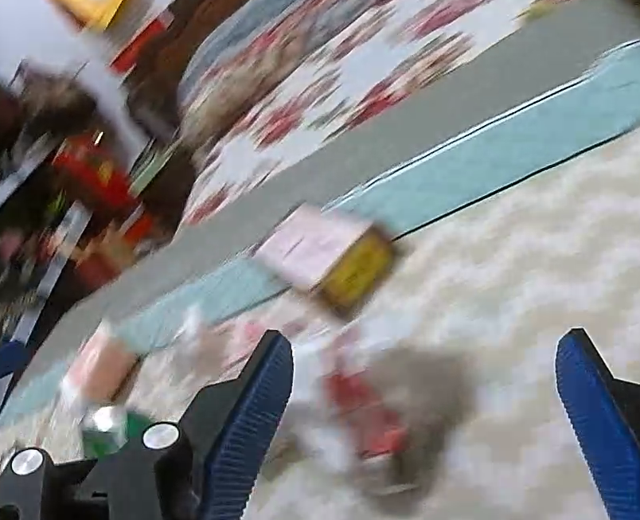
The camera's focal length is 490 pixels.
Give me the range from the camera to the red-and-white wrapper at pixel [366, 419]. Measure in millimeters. 169 millimeters.
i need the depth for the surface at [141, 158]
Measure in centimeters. 225.3 centimeters.
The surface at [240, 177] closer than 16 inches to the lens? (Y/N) N.
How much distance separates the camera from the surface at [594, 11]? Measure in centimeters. 32.4 centimeters.
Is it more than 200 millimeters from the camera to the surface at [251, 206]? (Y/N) Y.
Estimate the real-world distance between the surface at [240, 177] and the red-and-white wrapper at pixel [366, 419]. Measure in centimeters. 82.2 centimeters.
